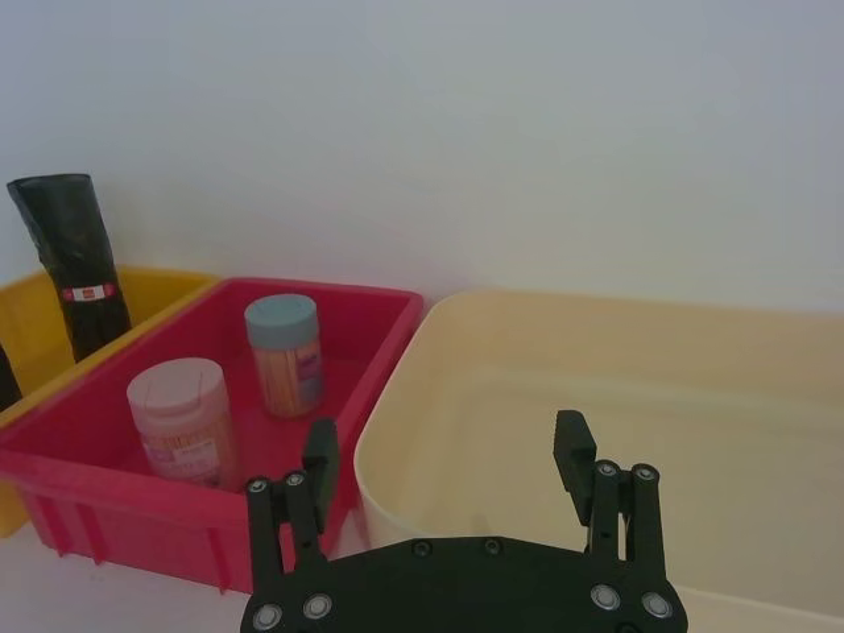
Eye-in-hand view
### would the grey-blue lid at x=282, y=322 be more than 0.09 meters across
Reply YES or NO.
NO.

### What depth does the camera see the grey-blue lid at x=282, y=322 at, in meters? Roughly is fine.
0.34 meters.

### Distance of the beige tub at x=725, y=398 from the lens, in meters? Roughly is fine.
0.37 meters.

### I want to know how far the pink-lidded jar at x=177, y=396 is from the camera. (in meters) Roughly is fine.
0.27 meters.

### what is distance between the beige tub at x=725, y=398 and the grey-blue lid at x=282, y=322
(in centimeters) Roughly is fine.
32 centimeters.

